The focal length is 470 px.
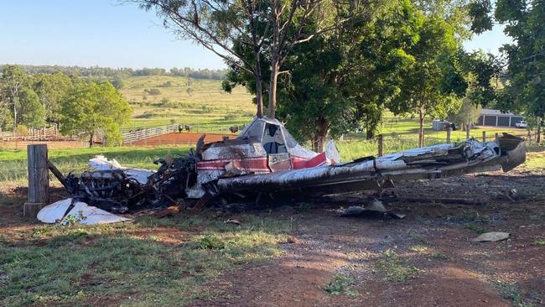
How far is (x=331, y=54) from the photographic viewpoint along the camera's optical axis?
20.6m

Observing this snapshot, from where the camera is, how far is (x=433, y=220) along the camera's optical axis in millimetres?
10070

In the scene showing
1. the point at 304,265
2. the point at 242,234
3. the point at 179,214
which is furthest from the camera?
the point at 179,214

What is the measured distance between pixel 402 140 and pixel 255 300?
2166 cm

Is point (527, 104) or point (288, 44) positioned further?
point (288, 44)

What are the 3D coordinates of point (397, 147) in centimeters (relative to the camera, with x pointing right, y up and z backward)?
(653, 33, -2480)

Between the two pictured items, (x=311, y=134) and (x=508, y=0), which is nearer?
(x=508, y=0)

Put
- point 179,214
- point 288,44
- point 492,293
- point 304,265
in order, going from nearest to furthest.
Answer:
point 492,293
point 304,265
point 179,214
point 288,44

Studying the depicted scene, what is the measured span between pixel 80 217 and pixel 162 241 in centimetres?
260

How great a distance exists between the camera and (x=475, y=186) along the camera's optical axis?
46.8 feet

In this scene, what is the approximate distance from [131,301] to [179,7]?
16.6 m

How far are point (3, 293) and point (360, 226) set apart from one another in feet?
21.0

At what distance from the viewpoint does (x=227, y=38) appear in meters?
20.8

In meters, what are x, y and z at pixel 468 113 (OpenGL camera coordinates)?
(24.20, 4.92, -58.47)

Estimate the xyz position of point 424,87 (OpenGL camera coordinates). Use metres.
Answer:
(7.65, 3.31, -23.78)

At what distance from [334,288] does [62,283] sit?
3211 millimetres

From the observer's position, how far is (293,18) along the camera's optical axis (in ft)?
68.9

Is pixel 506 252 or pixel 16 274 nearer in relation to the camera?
pixel 16 274

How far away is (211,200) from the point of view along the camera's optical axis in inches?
453

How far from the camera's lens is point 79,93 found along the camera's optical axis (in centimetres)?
5772

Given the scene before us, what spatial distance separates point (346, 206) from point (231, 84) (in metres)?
14.3

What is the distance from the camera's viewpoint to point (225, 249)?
23.6ft

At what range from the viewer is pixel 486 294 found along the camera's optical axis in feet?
17.4
